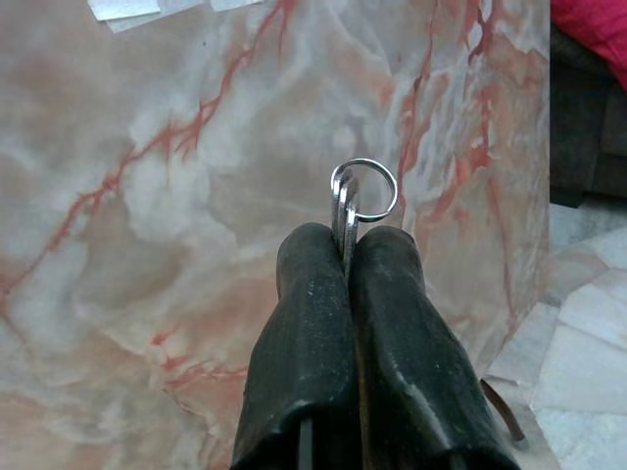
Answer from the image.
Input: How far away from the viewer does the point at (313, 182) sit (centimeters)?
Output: ~31.4cm
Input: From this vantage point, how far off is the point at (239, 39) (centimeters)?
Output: ~24.6cm
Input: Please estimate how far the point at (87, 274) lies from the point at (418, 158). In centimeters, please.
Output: ~30.0cm
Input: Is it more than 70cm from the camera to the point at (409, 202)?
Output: no
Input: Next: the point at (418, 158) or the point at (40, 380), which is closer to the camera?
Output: the point at (40, 380)
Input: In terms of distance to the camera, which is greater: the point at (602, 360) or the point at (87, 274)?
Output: the point at (602, 360)
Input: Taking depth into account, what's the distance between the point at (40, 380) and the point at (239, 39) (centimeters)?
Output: ~23.3cm
